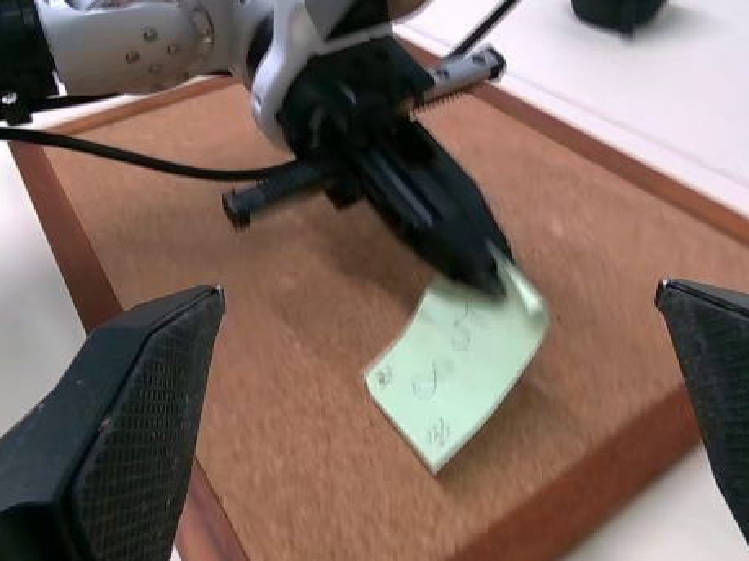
In the real world, the longest dimension of the green note near [441, 380] is about 7.1 centimeters.
The green note near [441, 380] appears at a camera distance of 23.4 centimeters.
